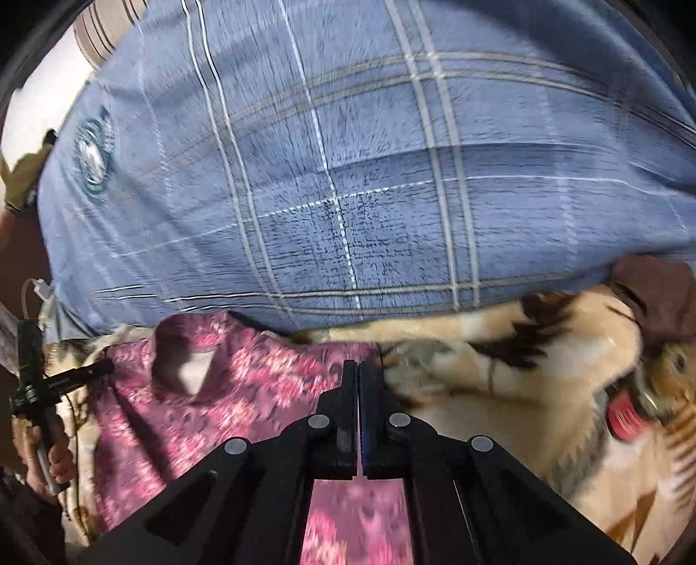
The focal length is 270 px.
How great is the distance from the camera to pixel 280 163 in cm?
17.0

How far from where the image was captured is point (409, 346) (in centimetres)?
19.5

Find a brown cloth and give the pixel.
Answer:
[657, 295]

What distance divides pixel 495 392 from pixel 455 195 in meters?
0.133

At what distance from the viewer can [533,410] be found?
0.460 feet

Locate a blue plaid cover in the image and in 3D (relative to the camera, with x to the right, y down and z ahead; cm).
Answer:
(348, 196), at (-0.3, -6.8, 17.0)

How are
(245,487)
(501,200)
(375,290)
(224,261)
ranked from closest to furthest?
(245,487), (501,200), (375,290), (224,261)

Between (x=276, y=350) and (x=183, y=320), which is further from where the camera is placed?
(x=183, y=320)

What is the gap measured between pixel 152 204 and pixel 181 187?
0.176ft

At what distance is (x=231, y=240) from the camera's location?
211 millimetres

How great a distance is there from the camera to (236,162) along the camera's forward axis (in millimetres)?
175

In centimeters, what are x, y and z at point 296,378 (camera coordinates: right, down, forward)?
(-4.3, 6.2, 19.8)

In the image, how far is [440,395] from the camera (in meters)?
0.173

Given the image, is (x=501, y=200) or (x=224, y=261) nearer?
(x=501, y=200)

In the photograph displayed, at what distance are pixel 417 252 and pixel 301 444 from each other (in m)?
0.141

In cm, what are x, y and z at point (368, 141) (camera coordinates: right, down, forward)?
(1.0, -9.9, 14.9)

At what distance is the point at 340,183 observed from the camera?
16.7cm

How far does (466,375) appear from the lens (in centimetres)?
16.9

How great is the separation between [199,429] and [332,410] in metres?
0.207
